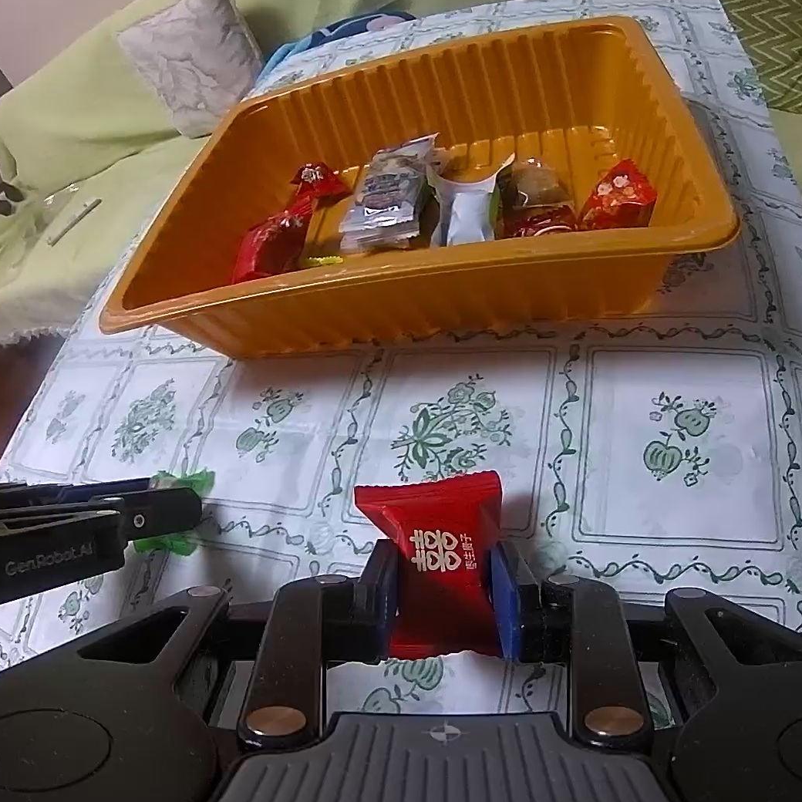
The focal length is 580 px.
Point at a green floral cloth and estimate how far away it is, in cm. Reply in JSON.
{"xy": [696, 442], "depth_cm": 19.7}
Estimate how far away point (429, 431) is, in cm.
23.0
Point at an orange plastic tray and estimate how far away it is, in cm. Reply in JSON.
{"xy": [576, 97], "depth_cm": 30.6}
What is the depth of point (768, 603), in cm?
15.9
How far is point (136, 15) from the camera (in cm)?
121.3
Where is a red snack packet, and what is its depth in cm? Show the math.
Pixel: (443, 525)
Edge pixels: (427, 483), (435, 655)
Size in the image = √((435 − 427)² + (655 − 483)²) = 172 px
Real size ≈ 4.3 cm
Distance from the camera = focal length × real size / size in the image = 580 × 4.3 / 172 = 14.5 cm
